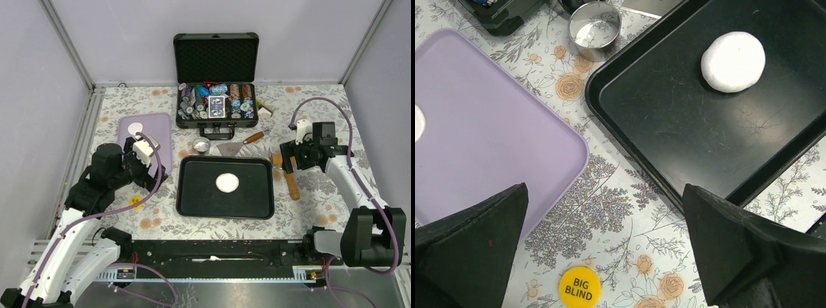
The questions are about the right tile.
How far are the yellow BIG BLIND button at (579, 286) and the surface at (766, 24) from each other? -> 16.4 in
Check whether the distance from the camera to the surface at (766, 24) exceeds 30 in. -> No
Please tell me the depth of the yellow BIG BLIND button at (579, 286) as seen from the camera. -> 12.7 in
Please identify which of the surface at (575, 28) and the surface at (694, 230) is nearest the camera. -> The surface at (694, 230)
What's the range from the camera to the surface at (548, 288)? -> 12.9 in
